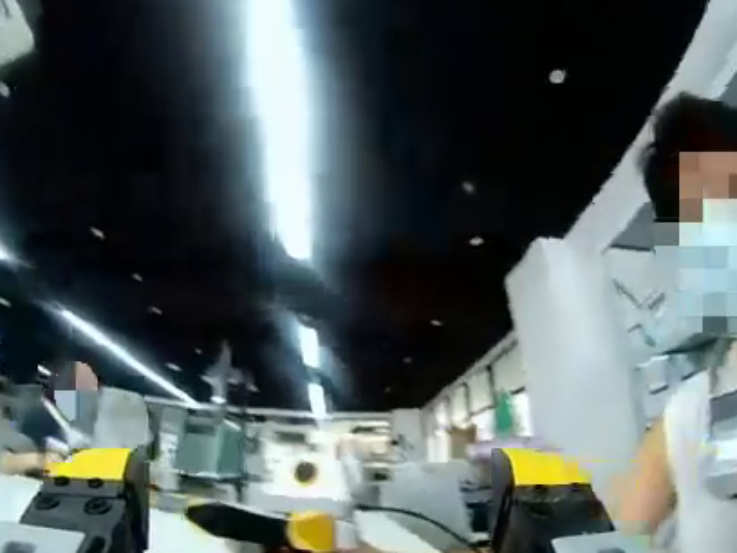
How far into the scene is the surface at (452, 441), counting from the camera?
3.32 m.
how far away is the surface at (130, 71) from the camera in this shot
1.62 m.
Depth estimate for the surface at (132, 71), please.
1.63 m.
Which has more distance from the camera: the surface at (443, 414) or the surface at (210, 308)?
The surface at (443, 414).
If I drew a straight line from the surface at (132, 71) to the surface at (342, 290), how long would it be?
2.67 m.
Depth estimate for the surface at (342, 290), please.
3.72 m.
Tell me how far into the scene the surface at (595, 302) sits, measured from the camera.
2.49 m.
